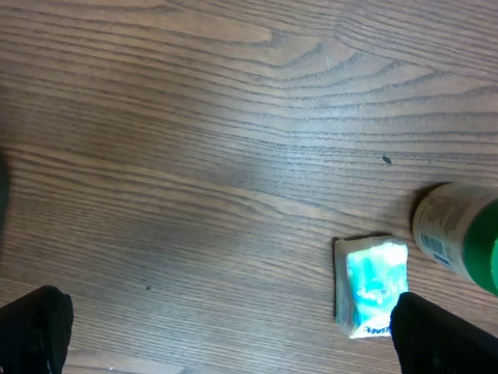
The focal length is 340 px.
If the gripper moves 0.053 m in the direction it points, is it still short of the teal plastic packet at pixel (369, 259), or not? (Y/N)
Answer:
Y
Side of the teal plastic packet with respect to the end effector: left or right?
Answer:
Right, I think.
